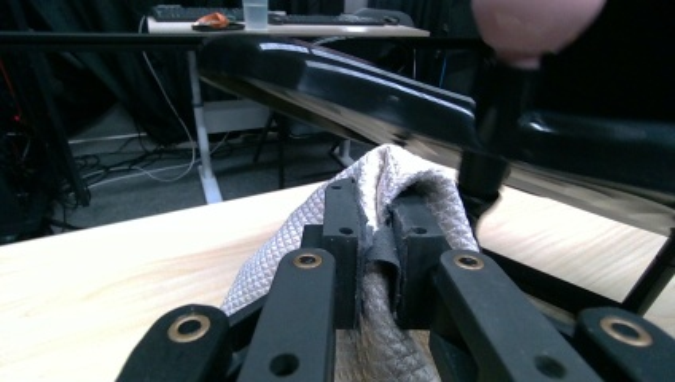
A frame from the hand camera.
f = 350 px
The camera sees the pale grey quilted cloth at column 378, row 317 at a depth of 8.2 centimeters.
The depth at the spot at column 88, row 58 is 155.8 centimeters.
Comparing the spot at column 659, row 319 and the spot at column 218, row 124, the more distant object is the spot at column 218, row 124.
